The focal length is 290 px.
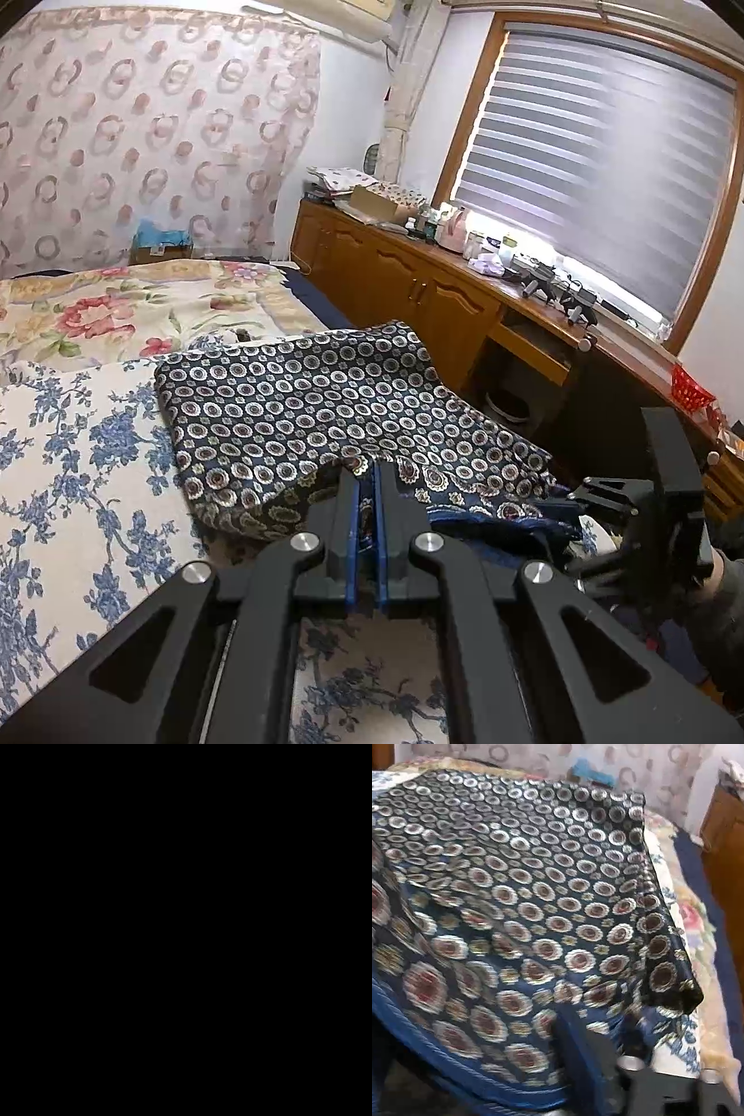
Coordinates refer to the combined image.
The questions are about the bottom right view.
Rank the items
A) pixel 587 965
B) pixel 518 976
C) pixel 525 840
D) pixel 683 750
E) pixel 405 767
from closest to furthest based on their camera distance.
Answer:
pixel 518 976
pixel 587 965
pixel 525 840
pixel 405 767
pixel 683 750

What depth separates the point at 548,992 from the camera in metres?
0.142

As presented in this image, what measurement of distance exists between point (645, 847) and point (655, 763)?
1.871 meters

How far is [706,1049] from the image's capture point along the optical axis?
46.3 centimetres

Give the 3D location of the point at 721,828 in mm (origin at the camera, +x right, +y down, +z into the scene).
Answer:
(1128, -635, 1646)

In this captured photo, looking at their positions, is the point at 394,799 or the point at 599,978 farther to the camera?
the point at 394,799

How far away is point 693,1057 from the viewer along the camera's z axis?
15.4 centimetres

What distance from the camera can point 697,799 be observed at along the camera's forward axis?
181.3cm

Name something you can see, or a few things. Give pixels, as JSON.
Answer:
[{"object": "lifted hem", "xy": [374, 973]}]

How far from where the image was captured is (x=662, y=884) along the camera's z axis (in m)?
0.278

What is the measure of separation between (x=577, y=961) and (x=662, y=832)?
47.71 inches

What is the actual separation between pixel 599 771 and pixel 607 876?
6.276 ft

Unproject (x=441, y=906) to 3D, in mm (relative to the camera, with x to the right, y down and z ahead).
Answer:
(-65, -14, 155)

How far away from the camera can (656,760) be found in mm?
1684

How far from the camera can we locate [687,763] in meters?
1.652

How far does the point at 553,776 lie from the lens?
188.3 cm

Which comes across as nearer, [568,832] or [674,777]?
[568,832]

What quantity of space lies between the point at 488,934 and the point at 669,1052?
12.4cm
